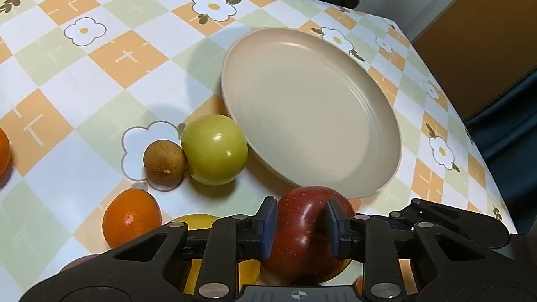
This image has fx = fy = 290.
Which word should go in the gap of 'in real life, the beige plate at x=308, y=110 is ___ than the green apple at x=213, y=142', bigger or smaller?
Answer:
bigger
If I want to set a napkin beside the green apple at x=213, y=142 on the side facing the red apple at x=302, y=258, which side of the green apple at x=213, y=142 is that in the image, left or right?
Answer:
right
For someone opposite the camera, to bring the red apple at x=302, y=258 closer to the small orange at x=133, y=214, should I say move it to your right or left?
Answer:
right
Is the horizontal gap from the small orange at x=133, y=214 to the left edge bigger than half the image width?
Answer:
no
